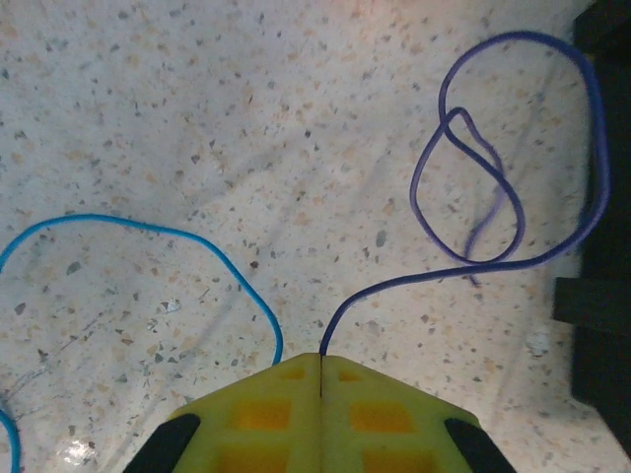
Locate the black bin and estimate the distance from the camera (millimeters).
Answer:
(602, 297), 104 millimeters

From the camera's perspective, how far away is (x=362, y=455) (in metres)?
0.06

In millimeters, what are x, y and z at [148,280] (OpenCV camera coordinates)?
(-51, 14, 116)

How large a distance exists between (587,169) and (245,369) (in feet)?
0.44

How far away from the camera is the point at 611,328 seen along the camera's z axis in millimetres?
100

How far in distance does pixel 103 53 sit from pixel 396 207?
0.11m

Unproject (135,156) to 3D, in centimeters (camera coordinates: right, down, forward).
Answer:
(-5.6, -2.5, 11.9)

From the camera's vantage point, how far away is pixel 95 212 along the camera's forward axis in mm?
116

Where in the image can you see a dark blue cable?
[513, 198]

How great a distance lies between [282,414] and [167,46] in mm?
115

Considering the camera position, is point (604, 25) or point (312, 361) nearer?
point (312, 361)

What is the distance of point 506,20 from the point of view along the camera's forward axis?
135 mm

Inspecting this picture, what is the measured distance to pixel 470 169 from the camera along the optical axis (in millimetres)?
129

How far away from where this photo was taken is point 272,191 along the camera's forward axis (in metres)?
0.12

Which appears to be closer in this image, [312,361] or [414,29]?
[312,361]

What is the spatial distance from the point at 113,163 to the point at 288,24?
0.238ft

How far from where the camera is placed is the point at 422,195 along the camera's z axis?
5.00 inches

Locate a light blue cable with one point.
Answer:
(149, 229)

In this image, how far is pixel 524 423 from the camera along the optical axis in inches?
4.88
